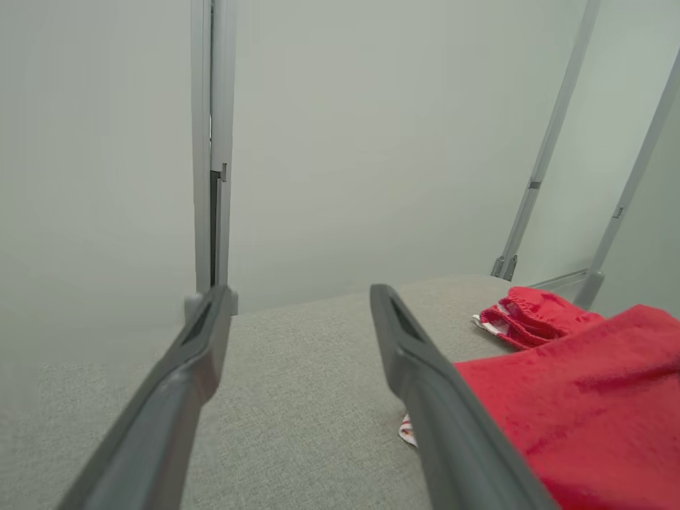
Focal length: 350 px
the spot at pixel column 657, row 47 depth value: 1002mm.
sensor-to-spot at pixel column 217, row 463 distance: 220mm.
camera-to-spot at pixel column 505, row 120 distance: 1009mm.
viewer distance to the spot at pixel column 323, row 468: 230mm.
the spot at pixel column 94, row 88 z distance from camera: 478mm.
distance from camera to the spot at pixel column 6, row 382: 262mm.
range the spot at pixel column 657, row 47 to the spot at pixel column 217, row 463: 1437mm.
